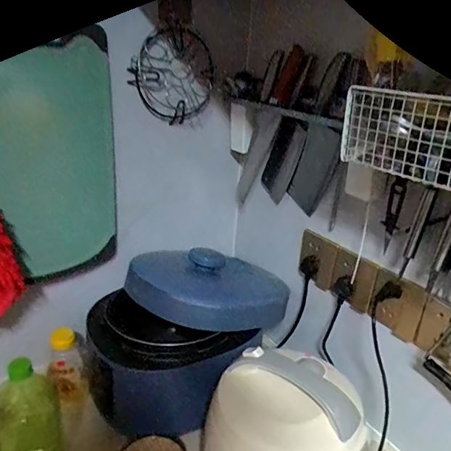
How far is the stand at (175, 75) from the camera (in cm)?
72.0
